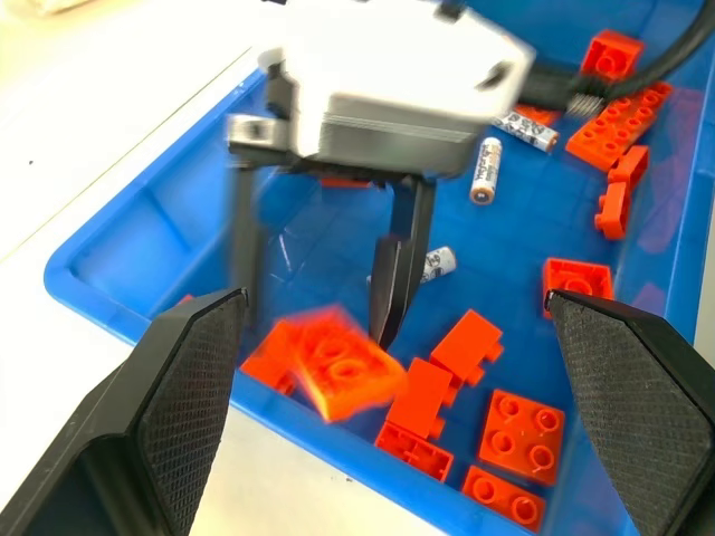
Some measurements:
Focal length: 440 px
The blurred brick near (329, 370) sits 158 mm from the camera.
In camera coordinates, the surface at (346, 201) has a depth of 258 mm.
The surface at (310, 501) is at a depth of 175 mm.
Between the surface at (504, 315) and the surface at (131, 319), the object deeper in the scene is the surface at (504, 315).
